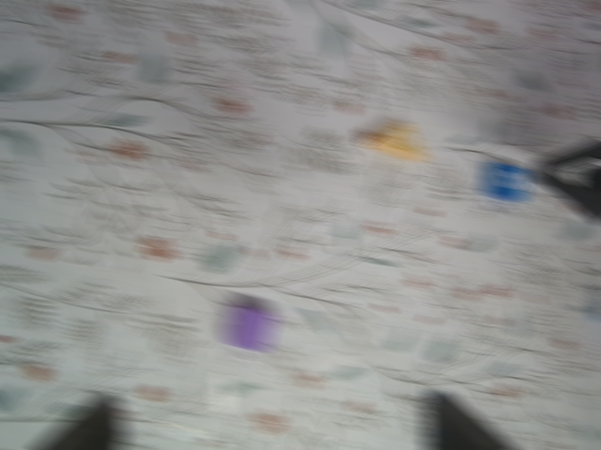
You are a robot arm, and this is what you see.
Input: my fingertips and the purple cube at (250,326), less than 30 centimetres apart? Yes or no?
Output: yes
